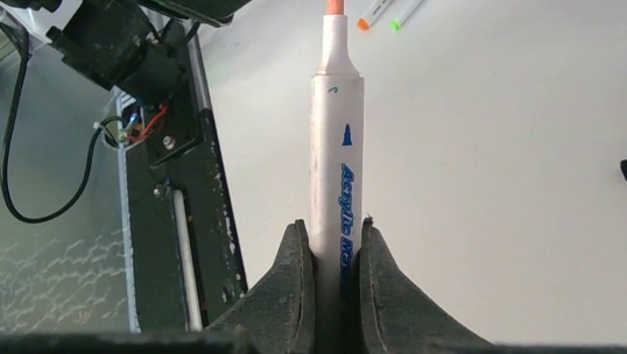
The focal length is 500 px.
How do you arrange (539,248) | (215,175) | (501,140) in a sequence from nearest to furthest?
(539,248) < (501,140) < (215,175)

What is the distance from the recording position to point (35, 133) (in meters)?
0.714

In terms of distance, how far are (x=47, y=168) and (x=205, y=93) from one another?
25.0cm

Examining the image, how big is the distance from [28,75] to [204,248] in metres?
0.500

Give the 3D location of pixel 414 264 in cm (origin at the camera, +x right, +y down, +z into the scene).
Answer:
(7.8, 6.8, 38.3)

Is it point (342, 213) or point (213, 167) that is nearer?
point (342, 213)

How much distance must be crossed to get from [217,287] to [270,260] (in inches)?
2.32

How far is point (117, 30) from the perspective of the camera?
1.636 ft

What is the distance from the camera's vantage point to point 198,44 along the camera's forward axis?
0.622 meters

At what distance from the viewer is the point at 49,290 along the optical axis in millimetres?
570

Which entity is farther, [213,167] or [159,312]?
[213,167]

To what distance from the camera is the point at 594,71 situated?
1.222 ft

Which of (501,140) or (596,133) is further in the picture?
(501,140)

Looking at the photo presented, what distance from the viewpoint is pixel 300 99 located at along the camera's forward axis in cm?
50.7

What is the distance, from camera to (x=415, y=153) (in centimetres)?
42.1

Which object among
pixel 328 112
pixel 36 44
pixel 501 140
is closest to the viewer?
pixel 328 112

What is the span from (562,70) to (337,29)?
1.112 feet

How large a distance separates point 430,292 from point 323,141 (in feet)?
0.944

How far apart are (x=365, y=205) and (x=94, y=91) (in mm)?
444

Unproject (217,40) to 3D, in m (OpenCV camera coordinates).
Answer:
(-0.114, -0.164, 0.609)

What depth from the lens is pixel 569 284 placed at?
1.069 ft

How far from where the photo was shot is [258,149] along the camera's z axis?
508 mm

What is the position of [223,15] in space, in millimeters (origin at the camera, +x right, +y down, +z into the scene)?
(-31, -57, 179)
